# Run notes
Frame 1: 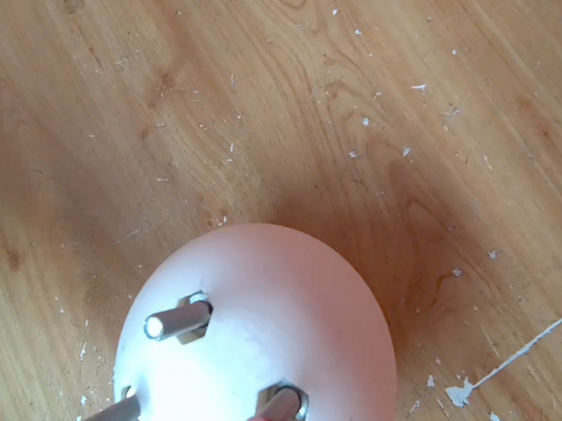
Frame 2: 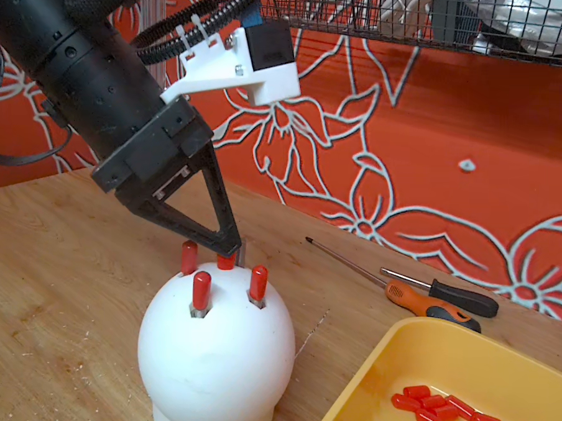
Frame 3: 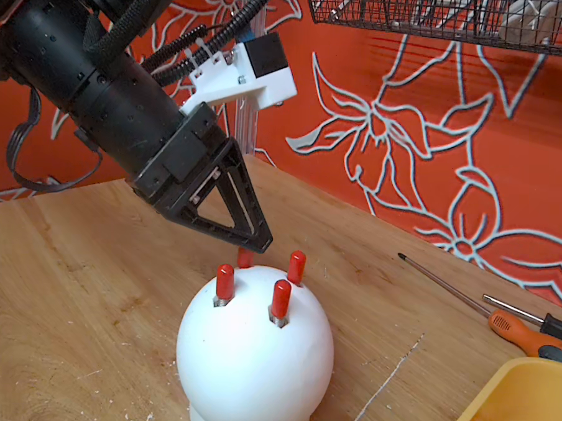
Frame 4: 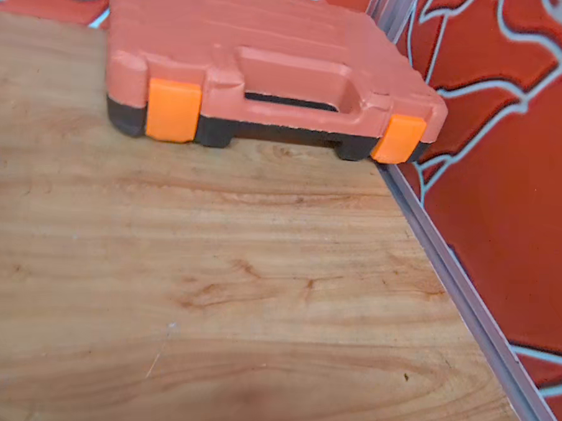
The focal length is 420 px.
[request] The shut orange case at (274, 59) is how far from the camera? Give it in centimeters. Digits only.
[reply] 33.6
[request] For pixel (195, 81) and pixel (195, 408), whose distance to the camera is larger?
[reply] pixel (195, 81)
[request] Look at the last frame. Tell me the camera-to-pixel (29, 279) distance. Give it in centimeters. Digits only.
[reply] 19.9
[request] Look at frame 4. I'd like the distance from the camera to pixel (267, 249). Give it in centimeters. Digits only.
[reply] 27.1
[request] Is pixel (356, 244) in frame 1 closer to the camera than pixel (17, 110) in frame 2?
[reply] yep
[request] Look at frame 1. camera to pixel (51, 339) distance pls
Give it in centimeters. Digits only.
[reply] 29.4
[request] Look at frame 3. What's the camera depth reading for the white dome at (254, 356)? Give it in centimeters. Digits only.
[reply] 26.9
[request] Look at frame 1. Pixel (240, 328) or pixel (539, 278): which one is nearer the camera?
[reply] pixel (240, 328)
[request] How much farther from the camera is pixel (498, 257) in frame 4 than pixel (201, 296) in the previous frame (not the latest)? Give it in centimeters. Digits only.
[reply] 5.3
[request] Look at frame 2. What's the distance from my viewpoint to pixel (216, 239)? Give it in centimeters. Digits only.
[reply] 30.7
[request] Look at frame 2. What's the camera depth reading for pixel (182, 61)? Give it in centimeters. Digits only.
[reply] 27.8
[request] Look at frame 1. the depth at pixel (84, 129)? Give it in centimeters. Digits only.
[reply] 29.9
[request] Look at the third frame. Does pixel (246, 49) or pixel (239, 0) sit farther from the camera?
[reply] pixel (239, 0)
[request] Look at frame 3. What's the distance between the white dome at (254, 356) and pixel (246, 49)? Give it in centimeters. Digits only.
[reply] 20.8
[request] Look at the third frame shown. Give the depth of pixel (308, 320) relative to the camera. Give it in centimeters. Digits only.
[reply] 29.3
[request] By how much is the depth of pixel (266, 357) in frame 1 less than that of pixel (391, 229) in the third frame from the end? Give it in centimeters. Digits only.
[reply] 53.5
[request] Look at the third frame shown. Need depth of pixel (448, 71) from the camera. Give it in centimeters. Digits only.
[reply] 62.3
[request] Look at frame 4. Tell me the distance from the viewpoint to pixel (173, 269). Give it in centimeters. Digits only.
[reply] 23.5
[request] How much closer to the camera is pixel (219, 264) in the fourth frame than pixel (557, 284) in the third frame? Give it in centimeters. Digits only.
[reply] 31.6
